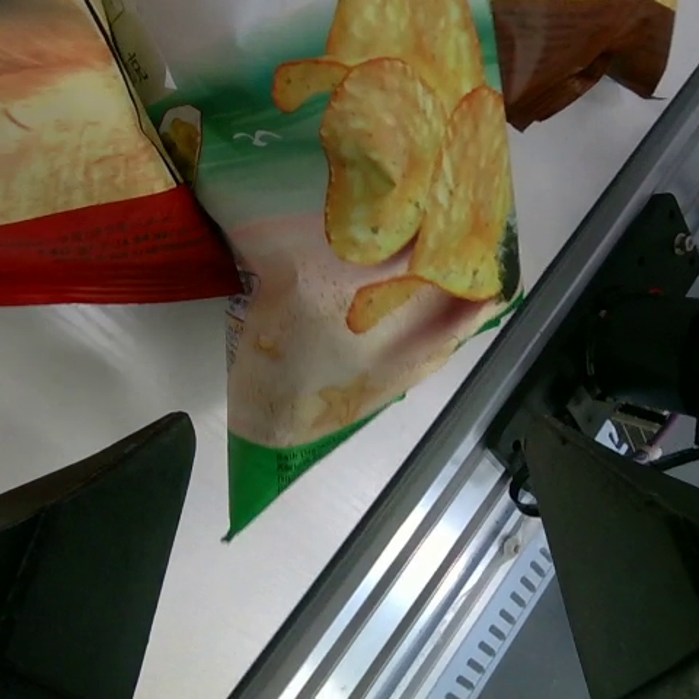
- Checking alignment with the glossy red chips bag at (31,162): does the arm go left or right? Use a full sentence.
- Measured against the claw, the glossy red chips bag at (31,162) lies left.
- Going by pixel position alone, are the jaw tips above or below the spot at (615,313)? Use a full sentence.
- The jaw tips appear below the spot at (615,313) in the image.
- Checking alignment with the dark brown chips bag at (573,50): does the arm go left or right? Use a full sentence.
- Measured against the claw, the dark brown chips bag at (573,50) lies right.
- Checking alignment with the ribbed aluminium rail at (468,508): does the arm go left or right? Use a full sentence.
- Measured against the claw, the ribbed aluminium rail at (468,508) lies right.
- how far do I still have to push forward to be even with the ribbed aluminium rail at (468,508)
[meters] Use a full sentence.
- The forward offset of the ribbed aluminium rail at (468,508) from the gripper's fingertips along the approach axis is 0.054 meters.
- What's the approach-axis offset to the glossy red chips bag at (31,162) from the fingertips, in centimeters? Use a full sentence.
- Moving straight along its axis, the tool tip reaches the level of the glossy red chips bag at (31,162) after 3.5 centimeters.
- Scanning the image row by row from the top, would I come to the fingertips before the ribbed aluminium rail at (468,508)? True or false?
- True.
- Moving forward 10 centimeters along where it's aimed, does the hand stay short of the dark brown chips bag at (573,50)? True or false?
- True.
